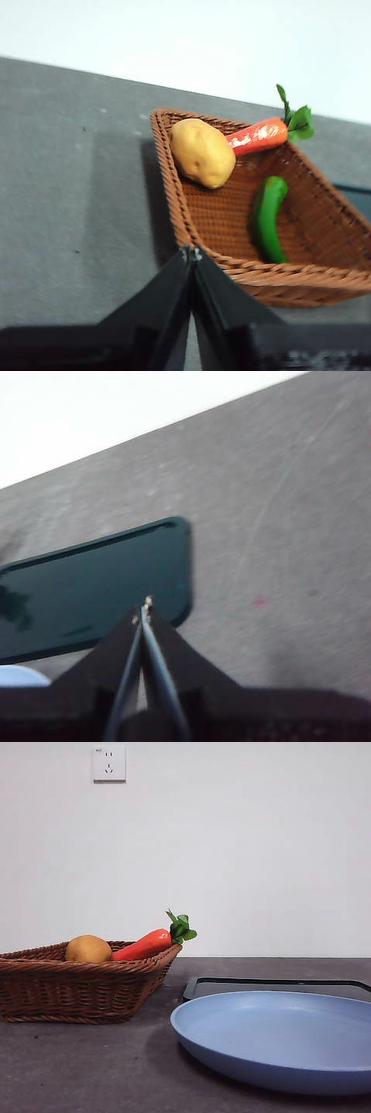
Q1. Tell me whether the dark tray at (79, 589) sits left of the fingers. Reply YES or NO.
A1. YES

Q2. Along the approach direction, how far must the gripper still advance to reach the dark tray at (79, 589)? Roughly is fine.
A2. about 23 centimeters

